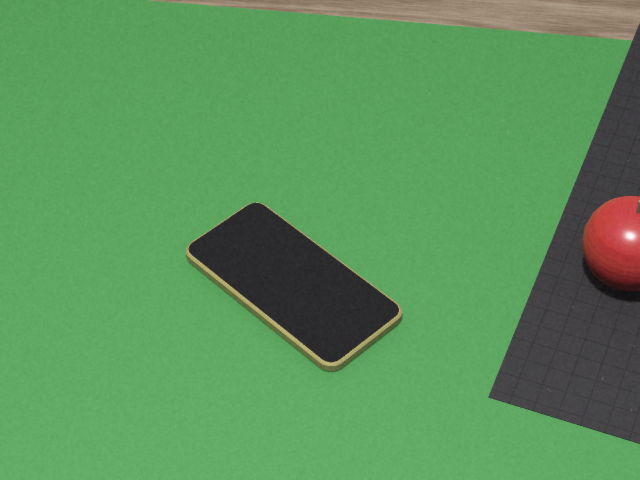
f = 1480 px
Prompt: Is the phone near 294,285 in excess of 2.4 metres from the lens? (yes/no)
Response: No.

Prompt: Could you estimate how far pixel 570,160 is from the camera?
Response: The depth is 1.089 metres.

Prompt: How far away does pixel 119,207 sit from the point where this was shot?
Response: 1.060 metres, roughly.

